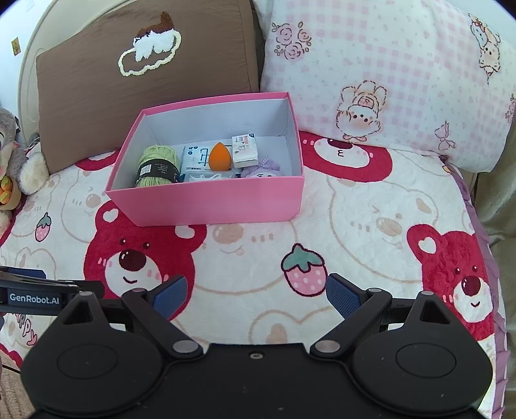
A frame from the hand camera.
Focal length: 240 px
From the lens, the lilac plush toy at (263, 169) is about 15.4 inches away.
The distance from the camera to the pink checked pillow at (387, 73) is 13.2 inches.
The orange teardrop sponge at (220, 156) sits 15.7 inches from the camera.
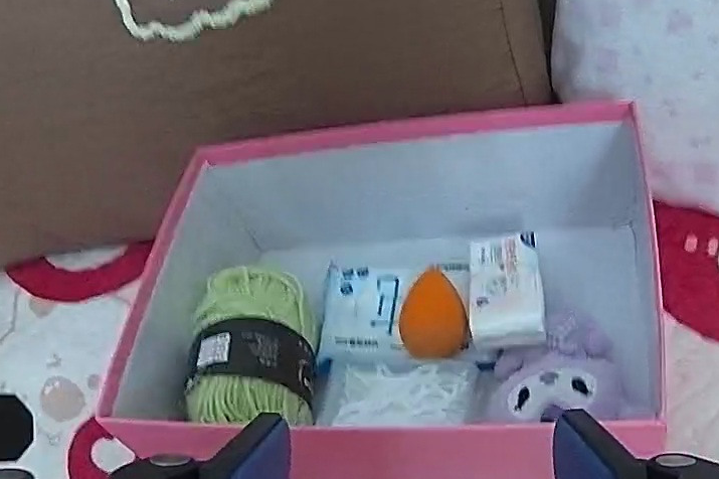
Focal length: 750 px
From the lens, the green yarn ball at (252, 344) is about 16.6 inches away.
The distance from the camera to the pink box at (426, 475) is 14.1 inches.
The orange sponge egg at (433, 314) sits 17.1 inches from the camera.
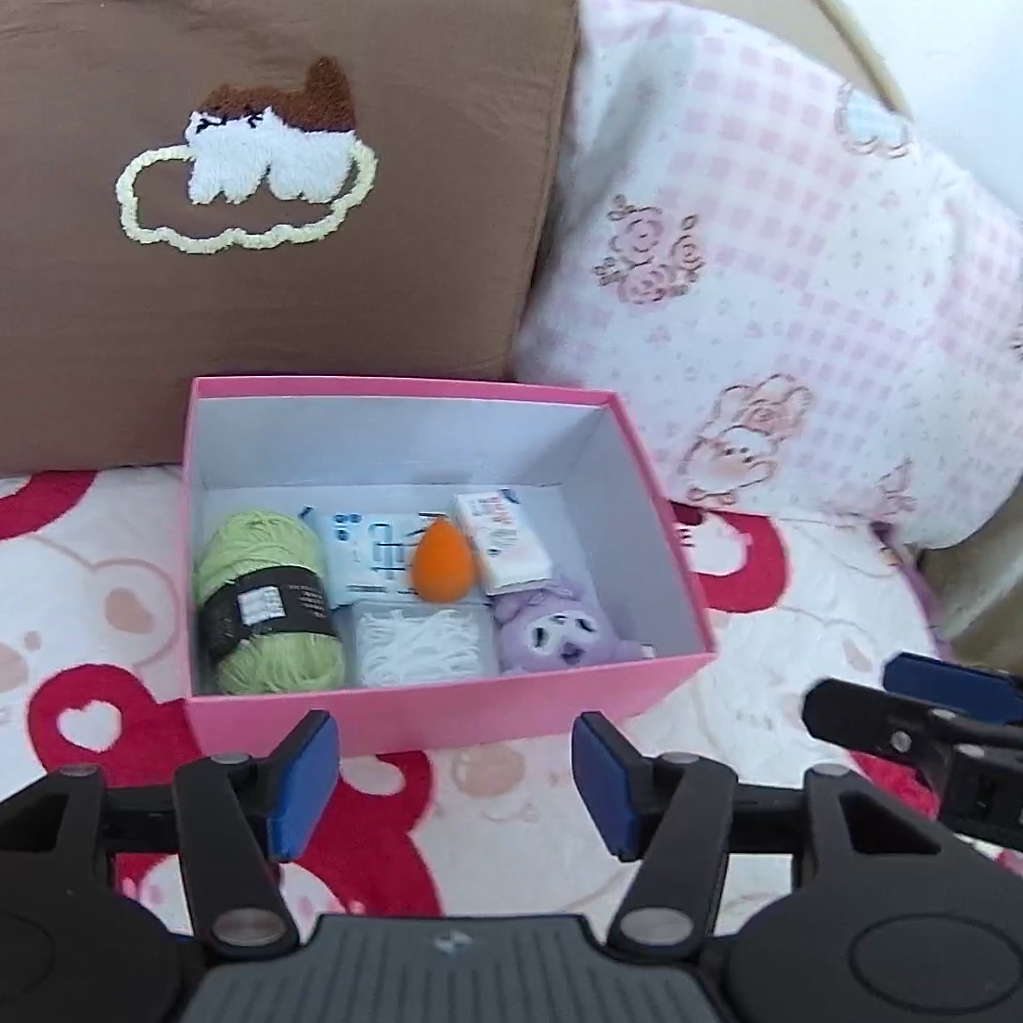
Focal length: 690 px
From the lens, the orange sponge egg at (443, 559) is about 17.2 inches away.
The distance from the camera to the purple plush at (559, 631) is 17.3 inches.
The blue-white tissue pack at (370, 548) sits 17.8 inches from the camera.
